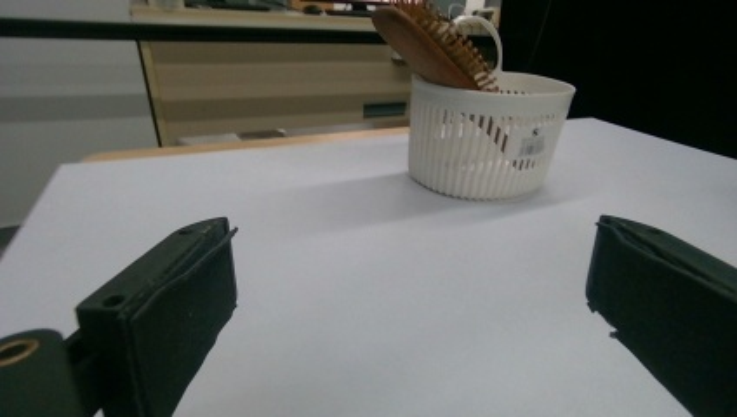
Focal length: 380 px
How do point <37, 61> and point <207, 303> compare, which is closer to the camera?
point <207, 303>
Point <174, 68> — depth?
126 centimeters
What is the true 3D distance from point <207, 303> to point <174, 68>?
143 centimeters
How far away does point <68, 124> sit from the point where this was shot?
118 centimeters
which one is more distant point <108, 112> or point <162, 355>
point <108, 112>
